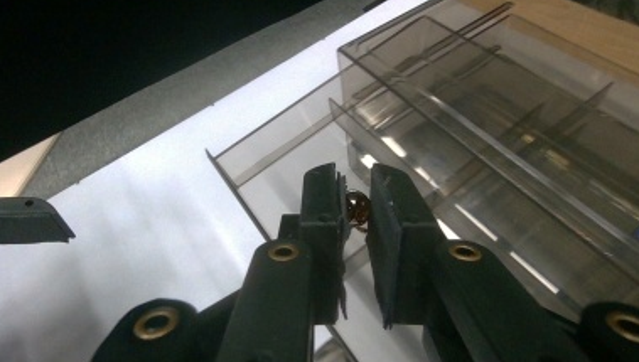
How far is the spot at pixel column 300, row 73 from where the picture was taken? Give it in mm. It's roughly 338 mm from the lens.
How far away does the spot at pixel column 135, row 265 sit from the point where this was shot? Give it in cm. About 25.1 cm from the camera.
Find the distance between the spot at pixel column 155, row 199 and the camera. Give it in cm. It's 28.0 cm away.
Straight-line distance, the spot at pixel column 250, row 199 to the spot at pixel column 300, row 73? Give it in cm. My estimate is 13.8 cm.
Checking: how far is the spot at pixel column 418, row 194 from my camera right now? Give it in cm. 8.8 cm or so.
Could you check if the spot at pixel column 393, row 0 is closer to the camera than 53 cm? yes
